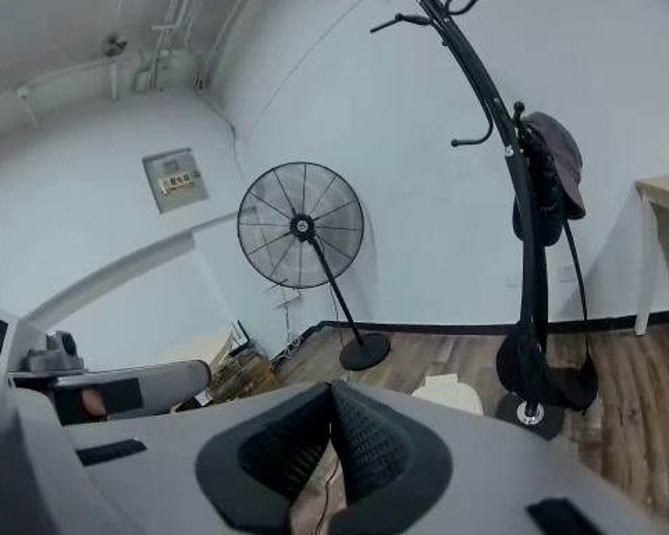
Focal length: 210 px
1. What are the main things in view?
A black standing fan, a coat rack with a cap and a black bag on it, a wall panel, part of a table, and the gripper's black fingers are in view.
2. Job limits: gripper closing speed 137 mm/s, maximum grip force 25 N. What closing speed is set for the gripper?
The gripper closing speed is set to 137 mm/s.
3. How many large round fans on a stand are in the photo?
One
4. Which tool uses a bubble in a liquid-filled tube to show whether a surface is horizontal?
A spirit level
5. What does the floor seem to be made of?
Wood or wood-look planks
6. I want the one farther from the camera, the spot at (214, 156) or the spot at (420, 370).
spot at (214, 156)
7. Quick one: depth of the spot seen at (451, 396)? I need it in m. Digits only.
0.539
